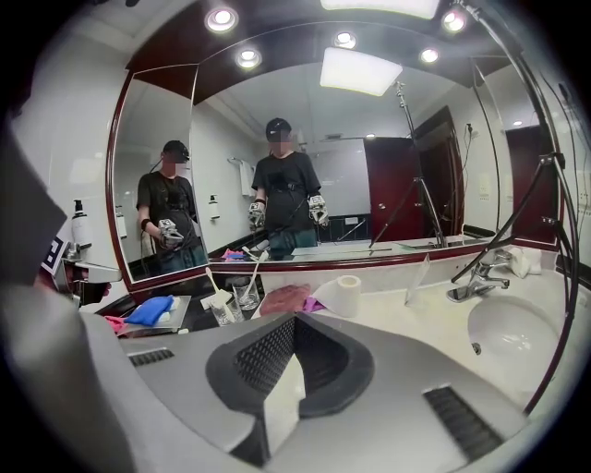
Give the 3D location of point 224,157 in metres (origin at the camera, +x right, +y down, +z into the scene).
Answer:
(-0.634, -0.723, 1.045)

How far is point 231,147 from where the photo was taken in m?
1.13

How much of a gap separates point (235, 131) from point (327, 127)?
1.20 meters

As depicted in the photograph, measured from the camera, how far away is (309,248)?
40.47 inches

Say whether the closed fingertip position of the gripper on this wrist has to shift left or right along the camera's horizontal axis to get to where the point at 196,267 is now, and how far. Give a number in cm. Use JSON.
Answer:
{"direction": "left", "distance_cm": 40.4}

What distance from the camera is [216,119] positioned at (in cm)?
88.0

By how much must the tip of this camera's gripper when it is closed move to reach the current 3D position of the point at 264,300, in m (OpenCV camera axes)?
(-0.100, 0.152, 0.329)

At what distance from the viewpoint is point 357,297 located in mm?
333

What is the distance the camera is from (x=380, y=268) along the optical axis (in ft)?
1.30

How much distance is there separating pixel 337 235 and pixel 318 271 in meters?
2.28

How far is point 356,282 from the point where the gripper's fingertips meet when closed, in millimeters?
291

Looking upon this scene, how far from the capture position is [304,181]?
93.5 centimetres

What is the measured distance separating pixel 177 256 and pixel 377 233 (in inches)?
74.52

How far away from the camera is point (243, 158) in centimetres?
134.2

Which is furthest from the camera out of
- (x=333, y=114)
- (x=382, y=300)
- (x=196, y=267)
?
(x=333, y=114)

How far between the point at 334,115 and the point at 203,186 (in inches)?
64.62

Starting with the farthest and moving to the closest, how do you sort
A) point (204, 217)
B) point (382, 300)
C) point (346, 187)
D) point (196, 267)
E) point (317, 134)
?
point (346, 187)
point (317, 134)
point (204, 217)
point (196, 267)
point (382, 300)

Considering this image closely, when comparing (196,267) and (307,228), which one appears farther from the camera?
(307,228)

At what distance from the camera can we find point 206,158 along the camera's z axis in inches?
32.80

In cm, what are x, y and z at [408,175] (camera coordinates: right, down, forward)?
(140.1, -80.6, 137.3)

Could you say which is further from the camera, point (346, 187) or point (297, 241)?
point (346, 187)

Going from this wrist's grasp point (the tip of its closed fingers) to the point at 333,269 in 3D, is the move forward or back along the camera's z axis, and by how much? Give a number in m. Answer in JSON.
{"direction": "forward", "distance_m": 0.318}

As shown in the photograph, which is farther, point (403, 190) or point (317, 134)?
point (317, 134)

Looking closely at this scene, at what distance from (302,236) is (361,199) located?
180.5cm

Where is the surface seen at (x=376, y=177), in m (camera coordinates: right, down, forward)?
(0.973, -0.753, 1.484)

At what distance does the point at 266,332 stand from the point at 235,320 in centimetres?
35.9

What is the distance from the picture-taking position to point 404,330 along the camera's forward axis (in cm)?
25.6
